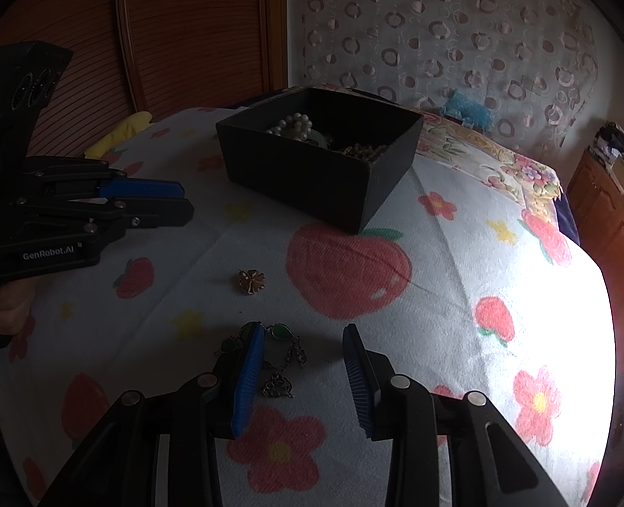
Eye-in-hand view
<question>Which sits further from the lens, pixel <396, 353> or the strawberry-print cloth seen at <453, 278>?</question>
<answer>The strawberry-print cloth seen at <453, 278>.</answer>
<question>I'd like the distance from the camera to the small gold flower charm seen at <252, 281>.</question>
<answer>144mm.</answer>
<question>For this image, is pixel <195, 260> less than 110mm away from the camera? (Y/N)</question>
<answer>N.</answer>
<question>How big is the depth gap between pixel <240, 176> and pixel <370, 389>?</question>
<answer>129mm.</answer>
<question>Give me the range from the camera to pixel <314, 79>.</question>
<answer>1871mm.</answer>
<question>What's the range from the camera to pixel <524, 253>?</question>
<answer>170mm.</answer>
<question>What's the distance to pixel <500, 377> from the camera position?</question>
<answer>109mm.</answer>
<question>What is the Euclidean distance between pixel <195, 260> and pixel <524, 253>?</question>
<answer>259mm.</answer>
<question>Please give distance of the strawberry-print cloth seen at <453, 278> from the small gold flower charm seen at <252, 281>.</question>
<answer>127mm.</answer>
